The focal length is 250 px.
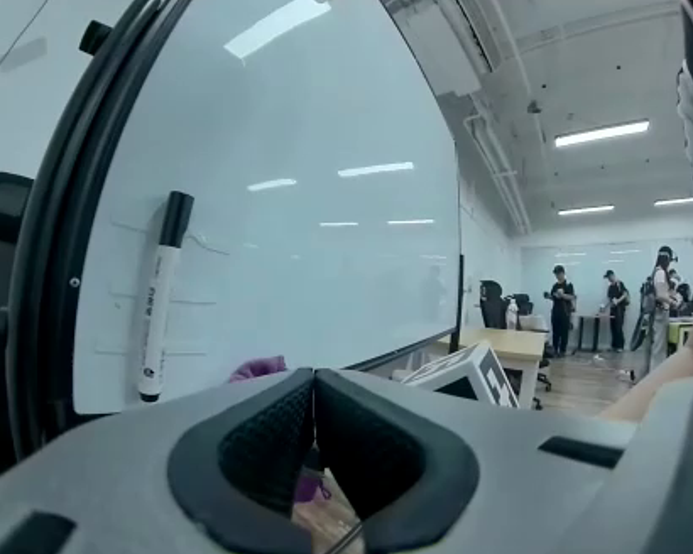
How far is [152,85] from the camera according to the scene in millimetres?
122

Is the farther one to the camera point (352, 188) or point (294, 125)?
point (352, 188)

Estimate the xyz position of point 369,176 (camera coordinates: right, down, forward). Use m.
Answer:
(0.039, -0.160, 0.392)

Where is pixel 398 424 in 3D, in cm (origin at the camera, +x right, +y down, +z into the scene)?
(1.6, 4.3, 7.2)

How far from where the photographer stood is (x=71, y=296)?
0.10 metres

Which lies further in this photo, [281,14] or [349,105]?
[349,105]

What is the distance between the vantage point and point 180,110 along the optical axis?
0.14m

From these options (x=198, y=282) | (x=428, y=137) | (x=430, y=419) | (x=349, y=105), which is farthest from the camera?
(x=428, y=137)

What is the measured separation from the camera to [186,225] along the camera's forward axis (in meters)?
0.15

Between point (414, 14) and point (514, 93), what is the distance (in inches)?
94.13

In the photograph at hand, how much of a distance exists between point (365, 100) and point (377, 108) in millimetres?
44

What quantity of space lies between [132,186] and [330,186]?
22.5cm

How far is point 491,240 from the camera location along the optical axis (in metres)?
4.37

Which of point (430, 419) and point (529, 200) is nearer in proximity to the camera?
point (430, 419)

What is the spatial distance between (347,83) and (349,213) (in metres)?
0.21

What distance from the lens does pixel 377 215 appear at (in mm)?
419

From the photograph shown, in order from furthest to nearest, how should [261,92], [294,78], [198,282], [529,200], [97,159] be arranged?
[529,200], [294,78], [261,92], [198,282], [97,159]

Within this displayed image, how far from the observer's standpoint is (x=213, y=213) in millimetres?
181

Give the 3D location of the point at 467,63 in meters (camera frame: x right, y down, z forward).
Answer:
(1.094, -1.749, 1.665)

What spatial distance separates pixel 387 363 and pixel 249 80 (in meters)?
0.50

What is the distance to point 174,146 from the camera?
0.480 ft

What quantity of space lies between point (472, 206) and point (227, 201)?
3956 millimetres

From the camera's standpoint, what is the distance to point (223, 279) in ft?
0.64
